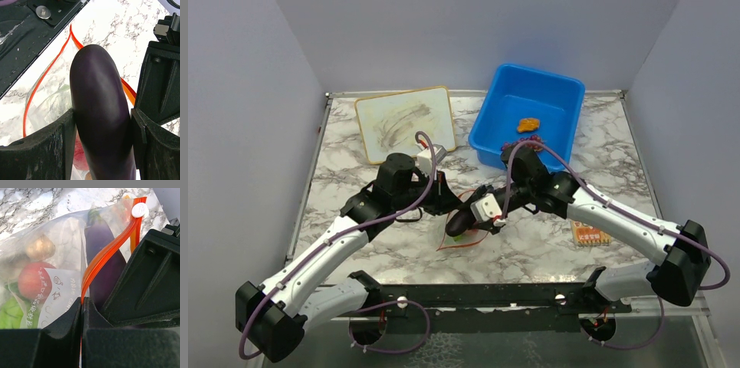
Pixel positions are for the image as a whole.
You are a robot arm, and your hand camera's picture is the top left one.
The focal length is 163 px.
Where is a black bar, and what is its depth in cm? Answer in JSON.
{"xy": [9, 45], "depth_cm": 30.4}
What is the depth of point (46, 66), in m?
0.330
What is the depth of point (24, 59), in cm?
31.3
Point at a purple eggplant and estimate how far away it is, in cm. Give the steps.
Pixel: (100, 108)
Opposite edges: (74, 117), (128, 109)
Span in the image = √((128 - 74)² + (117 - 109)²) = 55 px
Actual span ≈ 4.3 cm
Distance = focal length × actual span / span in the image = 163 × 4.3 / 55 = 12.7 cm
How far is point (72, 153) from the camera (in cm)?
12.3
